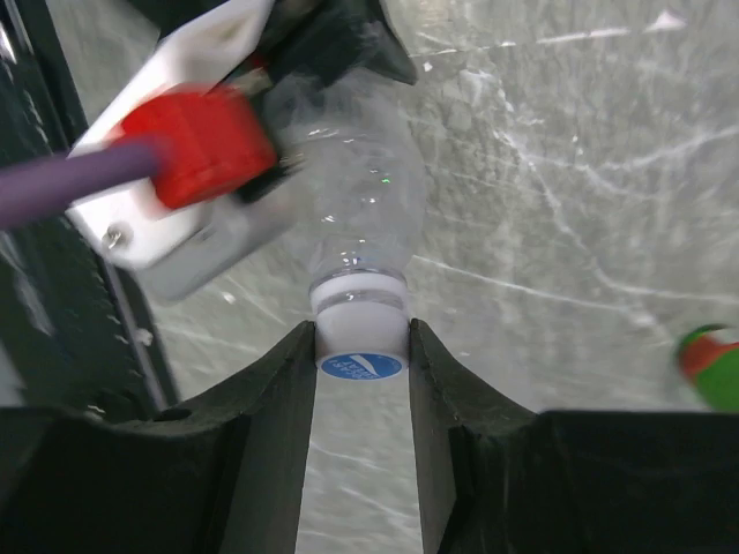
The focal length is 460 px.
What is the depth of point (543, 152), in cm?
34.0
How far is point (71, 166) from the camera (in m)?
0.064
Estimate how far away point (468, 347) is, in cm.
40.8
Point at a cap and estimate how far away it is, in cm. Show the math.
Position in the image: (360, 306)
Endpoints: (358, 271), (362, 379)
Apparent size = √((362 - 358)² + (379 - 271)²) = 108 px
Actual size ≈ 3.3 cm
Depth = focal length · actual size / apparent size = 460 · 3.3 / 108 = 14.1 cm
